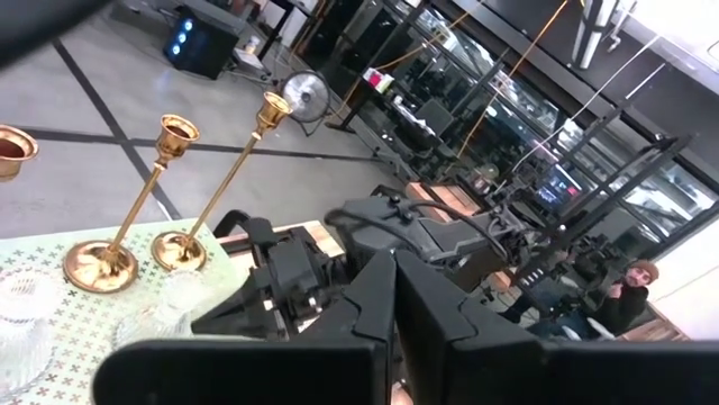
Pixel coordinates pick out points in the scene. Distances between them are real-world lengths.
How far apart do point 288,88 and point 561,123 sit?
2897 mm

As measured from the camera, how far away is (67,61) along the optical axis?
2290 millimetres

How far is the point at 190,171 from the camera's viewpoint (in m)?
2.268

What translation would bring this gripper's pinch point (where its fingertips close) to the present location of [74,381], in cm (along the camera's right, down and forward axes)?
(-24.8, 12.6, 18.8)

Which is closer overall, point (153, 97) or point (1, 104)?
point (1, 104)

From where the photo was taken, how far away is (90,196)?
65.50 inches

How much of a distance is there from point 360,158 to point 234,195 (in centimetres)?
245.2

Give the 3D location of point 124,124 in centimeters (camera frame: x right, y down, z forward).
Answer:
(-144.2, -49.4, 217.8)

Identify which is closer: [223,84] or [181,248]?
[181,248]

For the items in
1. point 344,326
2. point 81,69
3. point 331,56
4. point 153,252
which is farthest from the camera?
point 331,56

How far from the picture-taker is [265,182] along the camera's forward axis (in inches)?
109.25

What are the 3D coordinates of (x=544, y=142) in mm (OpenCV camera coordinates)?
(1869, -654, 3715)

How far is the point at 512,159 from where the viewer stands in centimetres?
377.8

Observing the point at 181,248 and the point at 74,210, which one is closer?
the point at 181,248

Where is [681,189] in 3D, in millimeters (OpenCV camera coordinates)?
(2900, -150, 3267)

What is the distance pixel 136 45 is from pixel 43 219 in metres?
2.222

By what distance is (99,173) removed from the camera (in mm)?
1789

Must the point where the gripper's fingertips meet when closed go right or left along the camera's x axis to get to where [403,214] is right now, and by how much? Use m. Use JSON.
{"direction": "right", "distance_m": 0.030}

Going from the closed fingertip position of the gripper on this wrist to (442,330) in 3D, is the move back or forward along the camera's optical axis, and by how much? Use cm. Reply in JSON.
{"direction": "back", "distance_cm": 4.7}

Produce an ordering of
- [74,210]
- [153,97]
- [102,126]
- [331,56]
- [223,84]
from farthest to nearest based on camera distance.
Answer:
[331,56] → [223,84] → [153,97] → [102,126] → [74,210]

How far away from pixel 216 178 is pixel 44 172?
918mm

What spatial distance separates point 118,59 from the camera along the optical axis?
2673 mm

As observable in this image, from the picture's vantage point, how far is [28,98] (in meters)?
1.840

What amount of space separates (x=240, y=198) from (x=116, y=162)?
28.85 inches

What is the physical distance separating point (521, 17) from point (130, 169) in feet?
12.778

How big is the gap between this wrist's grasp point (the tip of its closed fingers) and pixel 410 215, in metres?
0.248

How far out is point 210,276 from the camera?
469 millimetres
